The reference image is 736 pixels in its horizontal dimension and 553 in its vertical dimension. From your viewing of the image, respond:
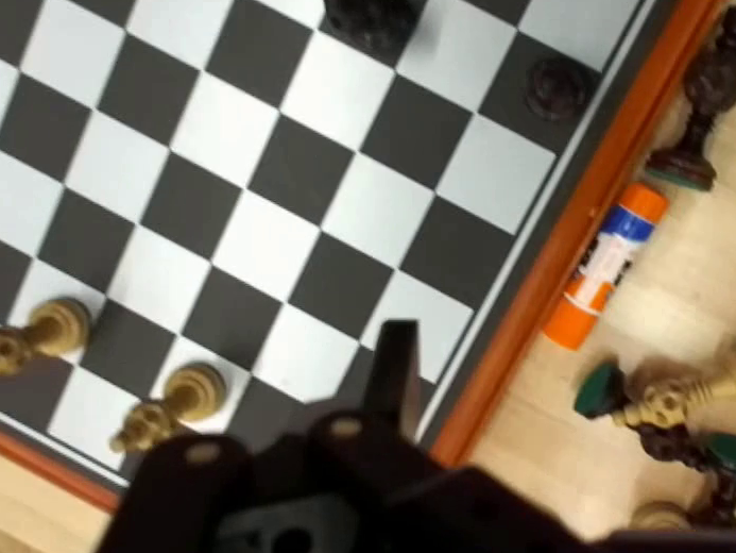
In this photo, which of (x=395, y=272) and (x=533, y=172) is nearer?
(x=533, y=172)

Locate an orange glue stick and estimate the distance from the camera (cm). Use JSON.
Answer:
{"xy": [605, 266], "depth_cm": 33.1}

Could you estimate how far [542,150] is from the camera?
1.079 feet

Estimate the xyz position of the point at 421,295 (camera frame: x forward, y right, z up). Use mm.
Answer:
(358, 25, -9)

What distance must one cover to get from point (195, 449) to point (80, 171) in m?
0.31

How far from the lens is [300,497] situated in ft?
0.37

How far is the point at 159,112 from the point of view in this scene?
0.37m

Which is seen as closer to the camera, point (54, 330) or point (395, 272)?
point (395, 272)

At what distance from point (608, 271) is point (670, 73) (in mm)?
88

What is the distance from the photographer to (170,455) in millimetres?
109

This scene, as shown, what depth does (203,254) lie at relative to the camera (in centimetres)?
38.2

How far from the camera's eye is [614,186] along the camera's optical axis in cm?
32.6

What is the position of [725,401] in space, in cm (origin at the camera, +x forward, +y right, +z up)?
(34.5, 16.7, -5.9)

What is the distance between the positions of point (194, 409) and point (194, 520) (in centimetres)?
28.9

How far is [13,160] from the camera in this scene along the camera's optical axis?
398 mm

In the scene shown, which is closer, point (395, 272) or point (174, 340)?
point (395, 272)

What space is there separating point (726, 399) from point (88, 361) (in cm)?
30.4

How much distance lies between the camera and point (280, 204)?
36.7cm
